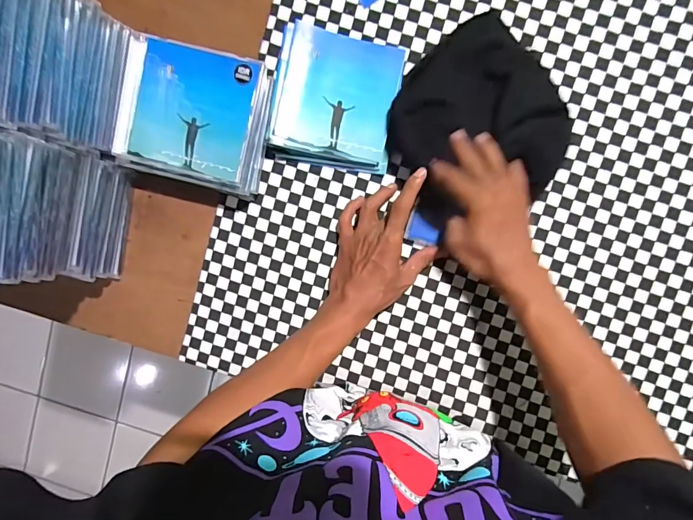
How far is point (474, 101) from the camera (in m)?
0.408
